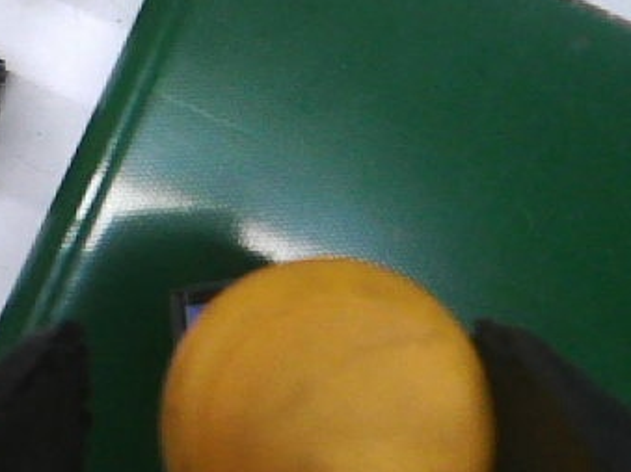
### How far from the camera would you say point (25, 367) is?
Approx. 9.9cm

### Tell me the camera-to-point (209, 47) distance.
Approx. 18.0cm

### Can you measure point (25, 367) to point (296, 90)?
Approx. 9.9cm

